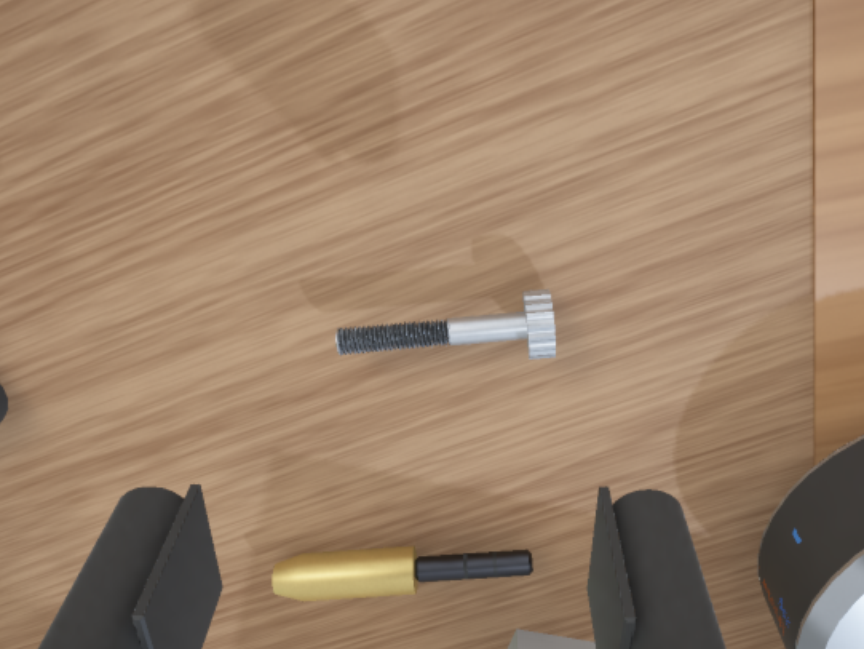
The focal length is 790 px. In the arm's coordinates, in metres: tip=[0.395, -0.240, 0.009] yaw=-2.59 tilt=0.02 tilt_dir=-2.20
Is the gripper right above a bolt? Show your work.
Bolt: at (462, 331)
Spot straight below the gripper: (417, 352)
Offset right in the image ≈ 0.009 m
Offset up in the image ≈ 0.011 m
Image right, in the arm's axes = (cos(yaw), sin(yaw)) = (cos(-2.59), sin(-2.59)) = (-0.852, -0.524)
Image up, in the arm's axes = (-sin(yaw), cos(yaw)) = (0.524, -0.852)
Move = offset right × image right + offset up × image up = 0.009 × (-0.852, -0.524) + 0.011 × (0.524, -0.852) = (-0.002, -0.014) m
Target = tip + move = (0.395, -0.240) + (-0.002, -0.014) = (0.393, -0.254) m
Length of the move = √((-0.002)² + (-0.014)²) = 0.014 m
Lined up (within 0.02 m)? 0.014 < 0.02, so yes
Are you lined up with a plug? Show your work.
Plug: at (387, 571)
Spot straight below the gripper: (417, 352)
Offset right in the image ≈ -0.009 m
Offset up in the image ≈ -0.059 m
Image right, in the arm's axes = (cos(yaw), sin(yaw)) = (cos(-2.59), sin(-2.59)) = (-0.852, -0.524)
Image up, in the arm's axes = (-sin(yaw), cos(yaw)) = (0.524, -0.852)
Move = offset right × image right + offset up × image up = -0.009 × (-0.852, -0.524) + (-0.059) × (0.524, -0.852) = (-0.023, 0.055) m
Target = tip + move = (0.395, -0.240) + (-0.023, 0.055) = (0.372, -0.185) m
Length of the move = √((-0.023)² + 0.055²) = 0.060 m
Lined up (within 0.02 m)? 0.060 ≥ 0.02, so no
